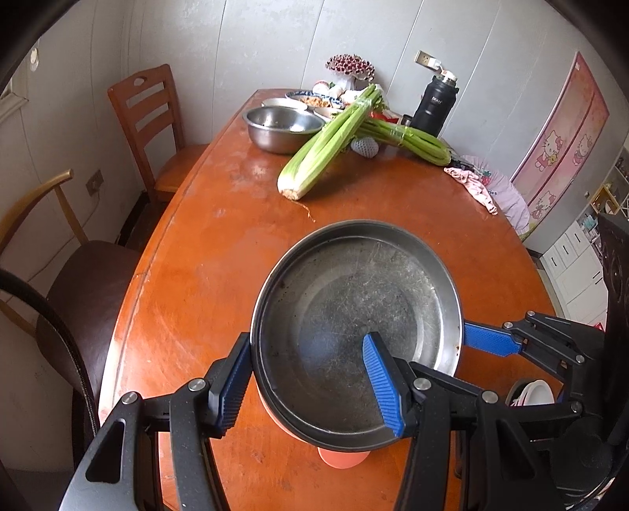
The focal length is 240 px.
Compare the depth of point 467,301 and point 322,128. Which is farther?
Point 322,128

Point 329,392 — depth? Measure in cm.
12.8 centimetres

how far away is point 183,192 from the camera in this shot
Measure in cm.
31.9 centimetres

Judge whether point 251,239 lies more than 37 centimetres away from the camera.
No

